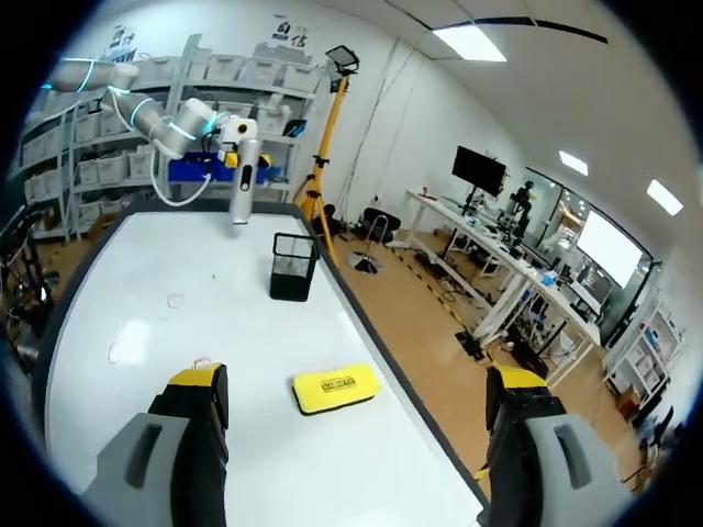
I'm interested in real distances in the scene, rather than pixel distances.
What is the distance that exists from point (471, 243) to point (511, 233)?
853 mm

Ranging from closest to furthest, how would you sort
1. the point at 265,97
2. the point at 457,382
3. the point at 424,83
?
the point at 457,382 → the point at 265,97 → the point at 424,83

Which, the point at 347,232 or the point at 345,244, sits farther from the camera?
the point at 347,232

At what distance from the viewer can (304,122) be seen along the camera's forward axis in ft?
5.335

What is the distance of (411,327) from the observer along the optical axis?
1.660m

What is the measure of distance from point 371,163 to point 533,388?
2951 millimetres

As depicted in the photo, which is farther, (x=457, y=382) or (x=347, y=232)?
(x=347, y=232)

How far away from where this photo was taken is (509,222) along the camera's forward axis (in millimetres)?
2510

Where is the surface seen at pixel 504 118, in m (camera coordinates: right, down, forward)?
(2.654, -2.723, 2.875)

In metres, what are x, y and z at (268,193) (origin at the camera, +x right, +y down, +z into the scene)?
(-0.908, -0.767, 2.156)

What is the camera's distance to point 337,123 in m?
2.219

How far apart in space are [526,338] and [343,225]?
2.501 metres

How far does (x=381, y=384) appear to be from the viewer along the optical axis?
0.314 m

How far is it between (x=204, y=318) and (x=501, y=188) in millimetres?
2461

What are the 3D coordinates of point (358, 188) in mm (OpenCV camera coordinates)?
(14, -1019, 2804)

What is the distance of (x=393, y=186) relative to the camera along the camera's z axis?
3.000 meters

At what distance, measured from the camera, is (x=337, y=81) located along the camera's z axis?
4.913 ft

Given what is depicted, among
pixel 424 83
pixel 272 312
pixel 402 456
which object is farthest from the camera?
pixel 424 83

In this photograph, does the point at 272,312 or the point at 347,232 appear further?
the point at 347,232

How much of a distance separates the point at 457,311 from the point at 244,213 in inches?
80.95

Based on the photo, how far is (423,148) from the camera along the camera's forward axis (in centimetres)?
284.4

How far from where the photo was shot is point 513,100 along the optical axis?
212.1cm

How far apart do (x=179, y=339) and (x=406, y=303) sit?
1809 millimetres
